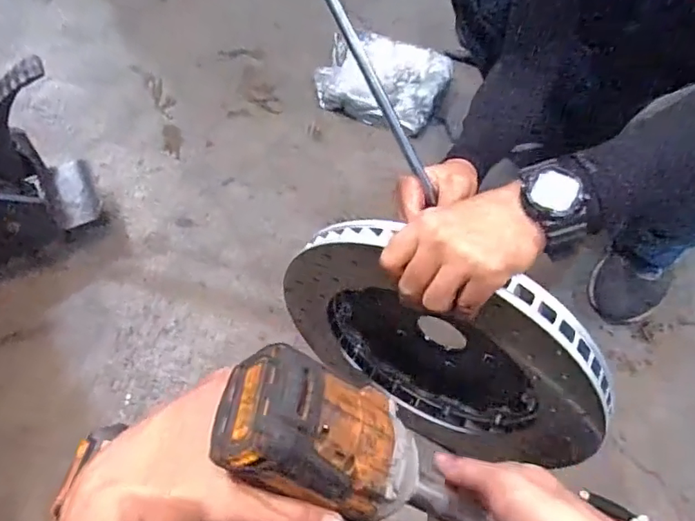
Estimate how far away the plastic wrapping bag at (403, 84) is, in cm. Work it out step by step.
Edges: (315, 70), (438, 108)
Real size ≈ 28.0 cm
Size in pixels = sqrt((438 - 315)^2 + (108 - 70)^2) = 129 px
Focal length ≈ 510 px
Distance from the camera = focal length * real size / size in pixels = 510 * 28.0 / 129 = 110.7 cm
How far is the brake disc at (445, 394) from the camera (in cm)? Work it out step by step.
Edges: (288, 264), (607, 423)
Real size ≈ 39.4 cm
Size in pixels = sqrt((607 - 288)^2 + (423 - 264)^2) = 356 px
Distance from the camera = focal length * real size / size in pixels = 510 * 39.4 / 356 = 56.4 cm
